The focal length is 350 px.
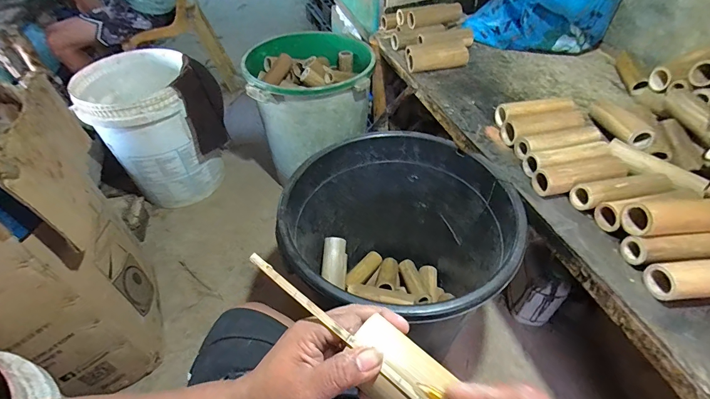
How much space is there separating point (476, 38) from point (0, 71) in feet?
6.496

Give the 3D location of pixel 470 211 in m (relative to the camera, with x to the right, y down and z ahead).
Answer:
(0.283, 0.030, 0.863)

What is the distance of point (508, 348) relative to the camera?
102.0 centimetres

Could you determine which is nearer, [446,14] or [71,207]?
[71,207]

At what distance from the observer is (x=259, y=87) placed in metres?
1.103

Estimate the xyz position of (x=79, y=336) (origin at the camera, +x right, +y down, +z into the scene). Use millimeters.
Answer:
(-614, 306, 785)

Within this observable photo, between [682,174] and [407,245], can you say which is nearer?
[682,174]

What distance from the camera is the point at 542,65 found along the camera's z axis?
1119 millimetres

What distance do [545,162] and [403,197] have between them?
37.8 centimetres

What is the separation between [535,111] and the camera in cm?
83.5

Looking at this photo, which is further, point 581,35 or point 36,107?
point 581,35

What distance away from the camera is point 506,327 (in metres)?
1.055

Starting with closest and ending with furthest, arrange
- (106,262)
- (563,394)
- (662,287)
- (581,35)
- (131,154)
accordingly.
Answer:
(662,287)
(106,262)
(563,394)
(581,35)
(131,154)

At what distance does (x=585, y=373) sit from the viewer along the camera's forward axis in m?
0.927

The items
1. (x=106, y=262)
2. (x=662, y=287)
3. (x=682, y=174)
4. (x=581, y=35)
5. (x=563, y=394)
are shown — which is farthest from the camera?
(x=581, y=35)

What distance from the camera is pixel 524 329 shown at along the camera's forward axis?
1.051m

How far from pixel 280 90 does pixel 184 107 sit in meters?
0.375

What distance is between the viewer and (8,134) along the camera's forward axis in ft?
2.072

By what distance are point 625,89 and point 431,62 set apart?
0.561 metres

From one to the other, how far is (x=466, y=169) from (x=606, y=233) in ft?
0.998

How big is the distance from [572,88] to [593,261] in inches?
25.18

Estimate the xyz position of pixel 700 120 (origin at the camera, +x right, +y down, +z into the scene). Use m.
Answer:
(0.765, -0.175, 0.781)

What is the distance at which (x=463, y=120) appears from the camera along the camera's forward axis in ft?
3.002
